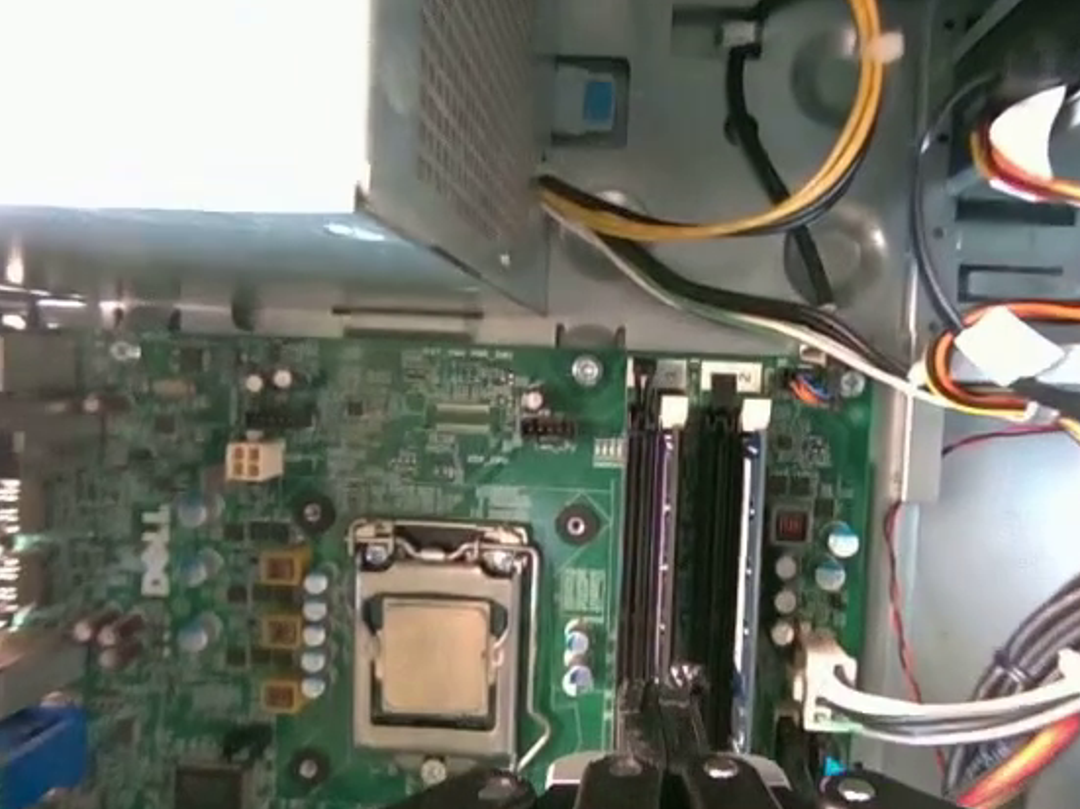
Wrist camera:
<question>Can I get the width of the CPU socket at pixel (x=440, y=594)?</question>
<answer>About 4.7 centimetres</answer>
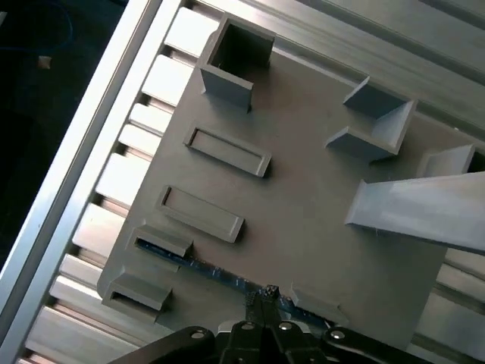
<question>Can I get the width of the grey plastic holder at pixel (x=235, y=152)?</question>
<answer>About 1.6 centimetres</answer>
